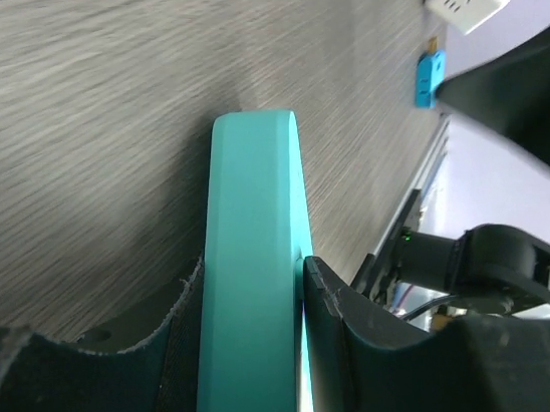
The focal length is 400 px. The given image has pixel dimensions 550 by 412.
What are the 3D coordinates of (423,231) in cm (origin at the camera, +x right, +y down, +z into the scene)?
(23.2, 4.0, 62.2)

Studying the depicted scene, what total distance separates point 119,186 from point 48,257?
0.030 meters

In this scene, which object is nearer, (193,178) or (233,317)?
(233,317)

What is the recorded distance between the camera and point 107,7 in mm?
113

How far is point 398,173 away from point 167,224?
0.346 m

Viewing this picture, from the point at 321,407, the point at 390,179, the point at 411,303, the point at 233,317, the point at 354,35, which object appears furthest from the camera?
the point at 411,303

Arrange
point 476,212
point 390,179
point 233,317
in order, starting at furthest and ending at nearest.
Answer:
point 476,212, point 390,179, point 233,317

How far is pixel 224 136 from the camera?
145 millimetres

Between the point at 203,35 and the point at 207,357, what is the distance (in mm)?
114

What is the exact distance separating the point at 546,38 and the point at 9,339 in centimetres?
26.7

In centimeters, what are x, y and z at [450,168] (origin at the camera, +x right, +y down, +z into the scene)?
(31.8, -6.7, 72.1)

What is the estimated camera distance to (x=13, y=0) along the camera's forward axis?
0.093 m

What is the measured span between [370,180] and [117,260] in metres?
0.269

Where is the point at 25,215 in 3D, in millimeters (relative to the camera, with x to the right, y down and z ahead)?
(-67, 2, 103)

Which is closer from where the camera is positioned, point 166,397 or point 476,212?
point 166,397

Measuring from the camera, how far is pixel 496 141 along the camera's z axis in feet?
2.143

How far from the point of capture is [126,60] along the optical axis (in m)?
0.122

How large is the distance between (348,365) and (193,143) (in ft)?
0.356

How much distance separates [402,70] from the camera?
15.08 inches

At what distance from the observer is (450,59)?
1.976 feet

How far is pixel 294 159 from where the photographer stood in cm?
14.8

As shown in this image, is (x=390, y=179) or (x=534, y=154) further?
(x=390, y=179)

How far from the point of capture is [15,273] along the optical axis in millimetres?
103
